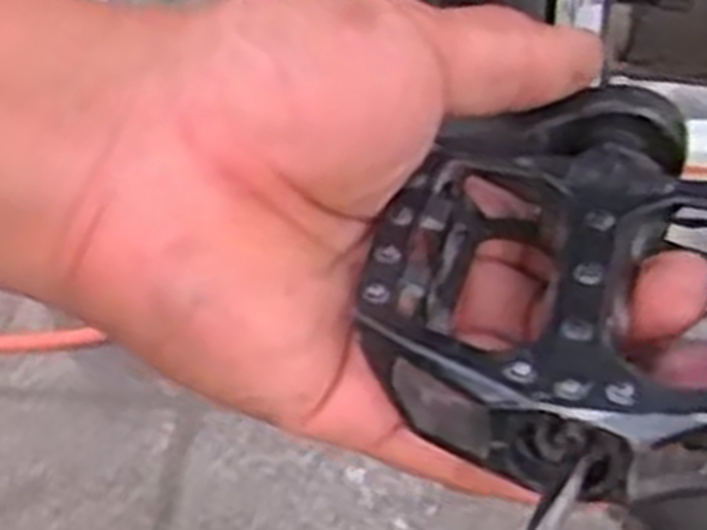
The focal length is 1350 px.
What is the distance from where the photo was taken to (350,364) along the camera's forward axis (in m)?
0.293

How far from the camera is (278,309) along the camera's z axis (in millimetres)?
284

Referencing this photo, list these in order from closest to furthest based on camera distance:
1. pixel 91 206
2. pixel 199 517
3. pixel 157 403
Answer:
pixel 91 206, pixel 199 517, pixel 157 403

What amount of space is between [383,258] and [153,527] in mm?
411

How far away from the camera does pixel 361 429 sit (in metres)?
0.295

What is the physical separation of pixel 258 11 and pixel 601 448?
0.118 meters

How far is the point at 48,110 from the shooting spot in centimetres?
27.3

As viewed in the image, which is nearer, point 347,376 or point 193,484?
point 347,376

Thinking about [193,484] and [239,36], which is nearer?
[239,36]

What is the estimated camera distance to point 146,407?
0.746 meters

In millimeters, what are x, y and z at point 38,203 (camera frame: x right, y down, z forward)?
(-65, -13, 275)

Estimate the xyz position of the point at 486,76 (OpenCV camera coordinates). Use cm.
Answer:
(3.2, -4.6, 32.7)

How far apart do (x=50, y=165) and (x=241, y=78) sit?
1.73 inches

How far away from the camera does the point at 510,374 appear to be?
270mm

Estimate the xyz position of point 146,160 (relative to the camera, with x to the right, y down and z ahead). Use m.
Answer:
(-0.042, -0.021, 0.275)

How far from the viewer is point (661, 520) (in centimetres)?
51.3

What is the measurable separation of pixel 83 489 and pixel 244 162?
1.466ft

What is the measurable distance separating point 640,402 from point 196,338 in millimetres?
90

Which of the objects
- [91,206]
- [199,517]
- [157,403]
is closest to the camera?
[91,206]

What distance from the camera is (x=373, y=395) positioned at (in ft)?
0.965

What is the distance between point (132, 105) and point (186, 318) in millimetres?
45

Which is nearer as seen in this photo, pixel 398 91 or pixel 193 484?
pixel 398 91

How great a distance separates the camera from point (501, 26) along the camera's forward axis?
0.332 m
